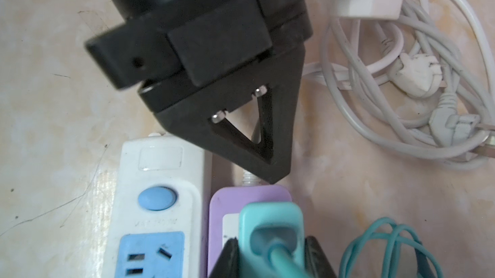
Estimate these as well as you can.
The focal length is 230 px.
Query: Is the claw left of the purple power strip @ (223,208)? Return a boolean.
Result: False
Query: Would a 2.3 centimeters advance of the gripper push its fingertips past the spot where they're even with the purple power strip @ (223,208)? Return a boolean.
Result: False
